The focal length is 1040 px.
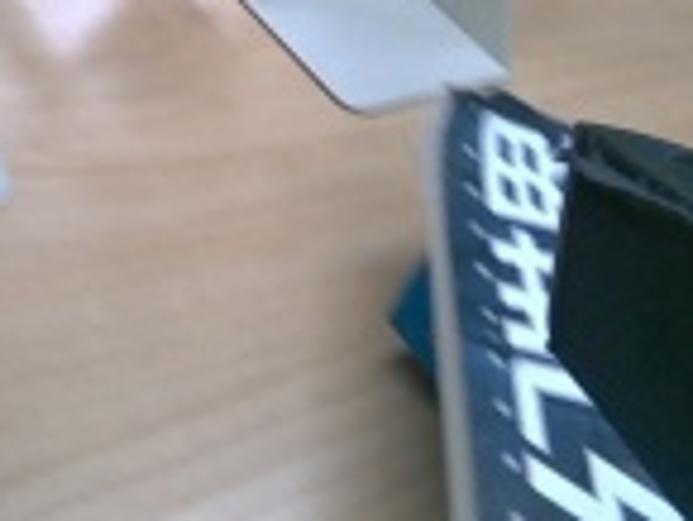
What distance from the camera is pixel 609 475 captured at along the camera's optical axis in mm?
237

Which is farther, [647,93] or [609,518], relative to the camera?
[647,93]

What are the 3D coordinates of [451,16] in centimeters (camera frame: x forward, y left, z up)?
(44.3, -4.2, 10.2)

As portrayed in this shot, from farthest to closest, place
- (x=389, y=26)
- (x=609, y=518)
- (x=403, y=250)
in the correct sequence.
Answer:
1. (x=389, y=26)
2. (x=403, y=250)
3. (x=609, y=518)

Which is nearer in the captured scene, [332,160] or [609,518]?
[609,518]

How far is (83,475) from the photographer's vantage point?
250mm

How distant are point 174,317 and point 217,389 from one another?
2.5 centimetres

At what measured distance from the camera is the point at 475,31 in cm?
43.6

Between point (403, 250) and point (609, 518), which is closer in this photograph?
point (609, 518)

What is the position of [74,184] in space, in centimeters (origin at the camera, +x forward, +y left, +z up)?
(31.2, 8.4, 2.3)

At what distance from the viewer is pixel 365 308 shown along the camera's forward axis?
32.1 centimetres

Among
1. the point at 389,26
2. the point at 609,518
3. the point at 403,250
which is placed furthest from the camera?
the point at 389,26

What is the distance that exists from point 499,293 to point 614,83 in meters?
0.22

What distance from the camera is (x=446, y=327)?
0.25m

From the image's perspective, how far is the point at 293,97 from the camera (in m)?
0.38

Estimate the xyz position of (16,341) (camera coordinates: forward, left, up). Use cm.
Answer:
(26.7, 8.7, -2.2)

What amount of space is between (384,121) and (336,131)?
0.02 metres

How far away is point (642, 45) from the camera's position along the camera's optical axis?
1.595 feet

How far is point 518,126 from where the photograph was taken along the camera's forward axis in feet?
1.02

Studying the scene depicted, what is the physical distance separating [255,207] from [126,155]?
45mm

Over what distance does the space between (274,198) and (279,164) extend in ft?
0.05

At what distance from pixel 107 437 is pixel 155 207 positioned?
83 mm

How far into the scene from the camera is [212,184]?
333 millimetres
